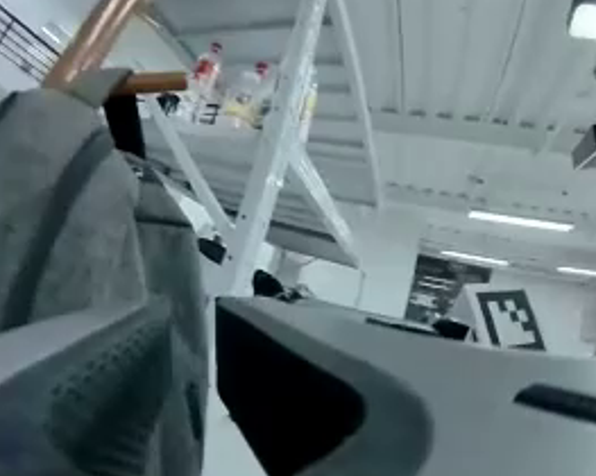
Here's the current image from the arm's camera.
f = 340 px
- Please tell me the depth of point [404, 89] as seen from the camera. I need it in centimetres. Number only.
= 278.9
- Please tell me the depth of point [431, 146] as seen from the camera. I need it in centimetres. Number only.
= 359.8
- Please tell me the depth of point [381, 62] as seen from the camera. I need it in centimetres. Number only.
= 248.3
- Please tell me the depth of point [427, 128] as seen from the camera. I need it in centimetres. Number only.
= 312.3
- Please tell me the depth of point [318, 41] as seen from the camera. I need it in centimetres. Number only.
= 88.7
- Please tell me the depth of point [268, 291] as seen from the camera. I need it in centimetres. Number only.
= 165.3
